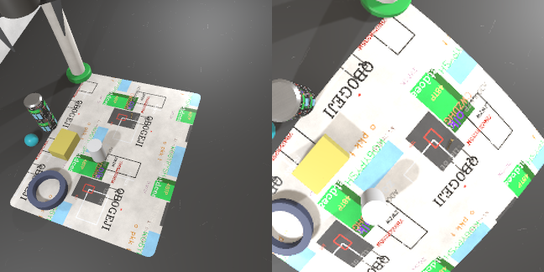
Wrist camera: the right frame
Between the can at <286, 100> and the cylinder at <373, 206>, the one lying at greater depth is the cylinder.
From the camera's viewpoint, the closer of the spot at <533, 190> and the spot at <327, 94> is the spot at <327, 94>.
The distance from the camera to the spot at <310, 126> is 43.9 cm.
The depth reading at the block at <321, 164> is 41.2 cm.
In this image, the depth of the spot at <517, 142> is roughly 51.5 cm.
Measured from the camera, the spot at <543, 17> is 49.9 cm away.
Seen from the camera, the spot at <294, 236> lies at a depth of 45.4 cm.
